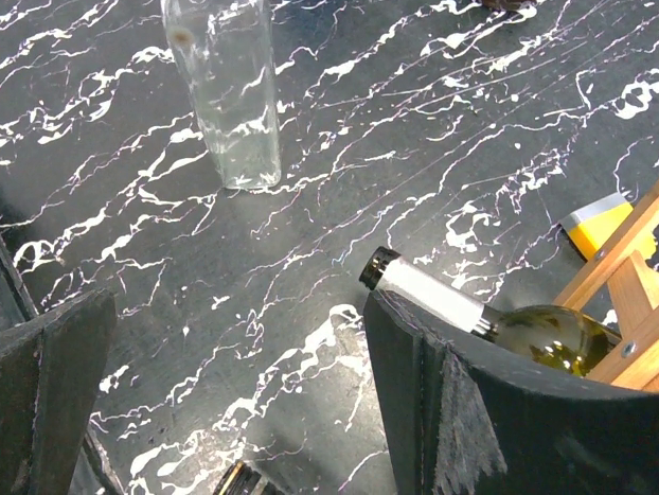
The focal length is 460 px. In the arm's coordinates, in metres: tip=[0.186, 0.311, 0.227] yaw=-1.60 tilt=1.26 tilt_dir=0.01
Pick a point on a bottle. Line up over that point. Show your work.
Bottle: at (546, 333)
Going straight down, the gripper lands at: (285, 374)
Offset right in the picture: about 0.146 m
Offset up in the picture: about 0.006 m
Picture right, in the arm's axes = (cos(yaw), sin(yaw)) = (cos(-1.60), sin(-1.60)) = (-0.029, -1.000)
Picture up, in the arm's axes = (-sin(yaw), cos(yaw)) = (1.000, -0.029)
Move = offset right * picture right + offset up * picture up = 0.146 * (-0.029, -1.000) + 0.006 * (1.000, -0.029) = (0.002, -0.146) m
New position = tip + move = (0.186, 0.311) + (0.002, -0.146) = (0.188, 0.165) m
Distance to move = sqrt(0.002^2 + (-0.146)^2) = 0.146 m
Already lined up (within 0.02 m)? 0.146 >= 0.02, so no
